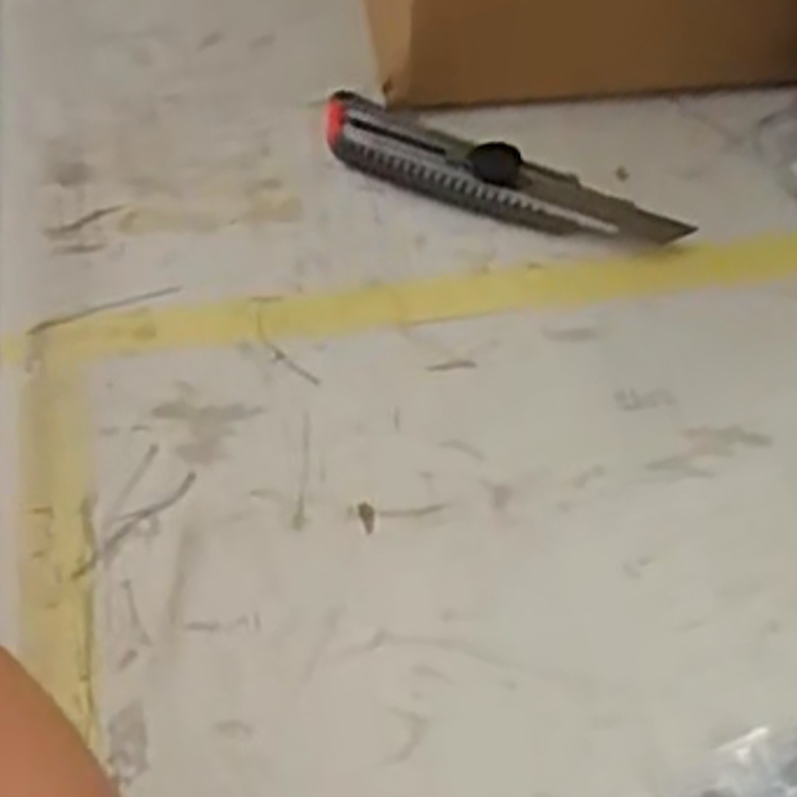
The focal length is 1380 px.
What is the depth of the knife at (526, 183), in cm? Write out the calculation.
Edges: (322, 112), (691, 235)
Real size across the line of sight ≈ 16.7 cm
Size in the image = √((691 - 322)² + (235 - 112)²) = 389 px
Depth = focal length · real size / size in the image = 1380 · 16.7 / 389 = 59.2 cm
